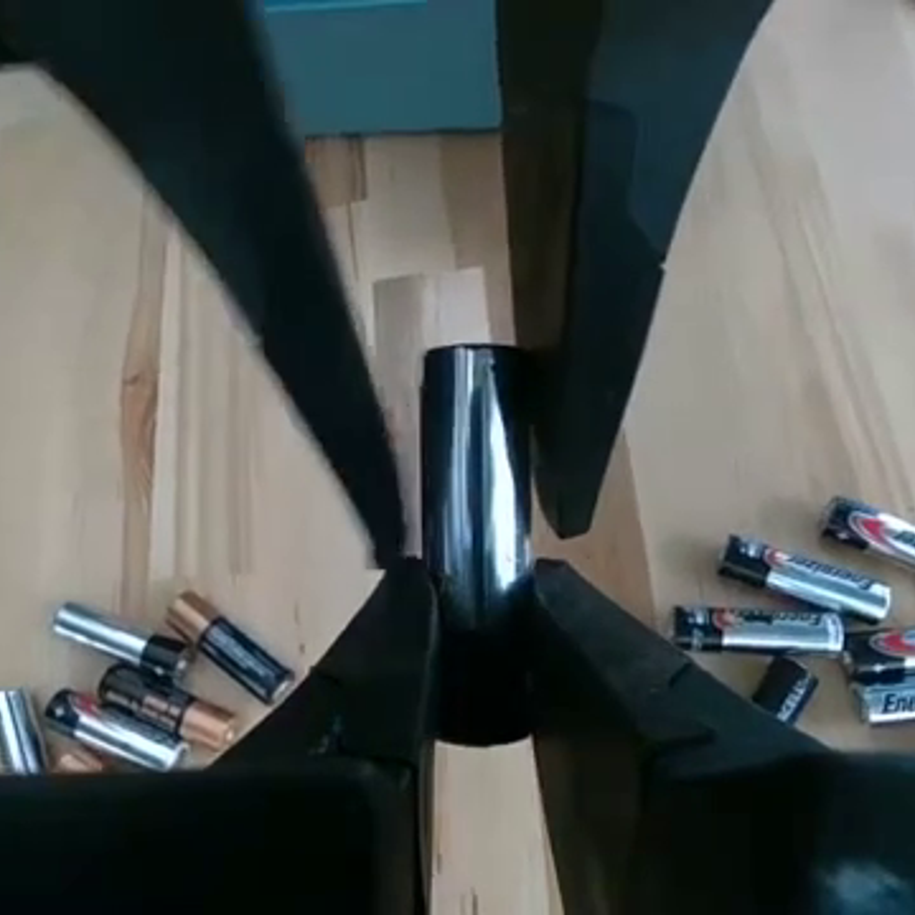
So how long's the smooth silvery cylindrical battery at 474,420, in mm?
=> I'd put the smooth silvery cylindrical battery at 474,420 at 47 millimeters.
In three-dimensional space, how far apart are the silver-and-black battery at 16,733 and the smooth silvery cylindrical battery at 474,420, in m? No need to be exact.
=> Roughly 0.24 meters in a straight line.
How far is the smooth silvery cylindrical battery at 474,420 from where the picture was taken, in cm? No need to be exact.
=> It's about 10 centimeters away.
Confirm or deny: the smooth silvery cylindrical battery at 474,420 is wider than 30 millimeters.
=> no
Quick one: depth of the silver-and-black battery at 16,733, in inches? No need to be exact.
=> Estimated at 11 inches.
